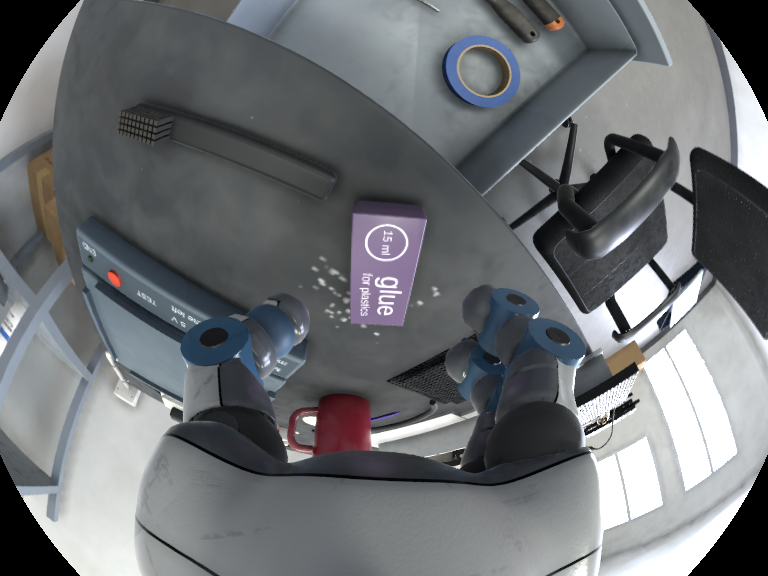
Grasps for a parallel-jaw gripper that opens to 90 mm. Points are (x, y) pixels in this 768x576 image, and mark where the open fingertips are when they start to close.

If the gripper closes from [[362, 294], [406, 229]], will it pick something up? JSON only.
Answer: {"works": false, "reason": "too_narrow"}

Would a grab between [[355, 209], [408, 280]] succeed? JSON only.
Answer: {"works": false, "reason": "too_narrow"}

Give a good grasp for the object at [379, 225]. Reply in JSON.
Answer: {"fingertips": [[336, 262], [427, 268]]}

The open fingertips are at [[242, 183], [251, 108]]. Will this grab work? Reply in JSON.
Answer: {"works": true}

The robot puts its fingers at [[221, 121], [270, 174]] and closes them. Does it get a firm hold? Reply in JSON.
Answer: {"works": false, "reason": "too_narrow"}

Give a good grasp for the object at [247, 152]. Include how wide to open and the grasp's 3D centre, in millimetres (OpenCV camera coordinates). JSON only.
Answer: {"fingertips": [[214, 168], [232, 106]], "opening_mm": 40, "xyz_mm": [-91, -84, 104]}

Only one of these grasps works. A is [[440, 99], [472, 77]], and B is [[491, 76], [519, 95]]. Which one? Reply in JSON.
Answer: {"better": "A", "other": "blocked"}

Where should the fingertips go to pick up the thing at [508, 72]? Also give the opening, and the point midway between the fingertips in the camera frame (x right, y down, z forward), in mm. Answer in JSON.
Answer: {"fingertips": [[465, 31], [474, 56]], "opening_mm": 42, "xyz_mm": [120, -338, 218]}

